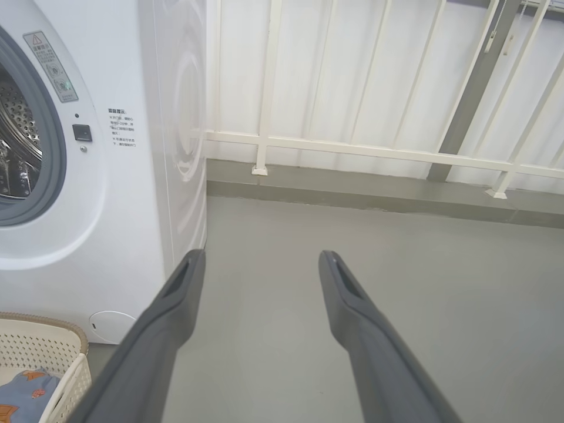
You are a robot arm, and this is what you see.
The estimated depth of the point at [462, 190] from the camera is 144.7 cm.
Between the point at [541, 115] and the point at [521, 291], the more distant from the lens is the point at [541, 115].
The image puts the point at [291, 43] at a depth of 119.2 cm.
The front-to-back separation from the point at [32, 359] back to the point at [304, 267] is 41.6 cm.
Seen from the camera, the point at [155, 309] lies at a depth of 7.8 cm.
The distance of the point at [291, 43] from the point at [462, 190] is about 101.5 cm.
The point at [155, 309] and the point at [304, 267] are 83.9 cm apart.
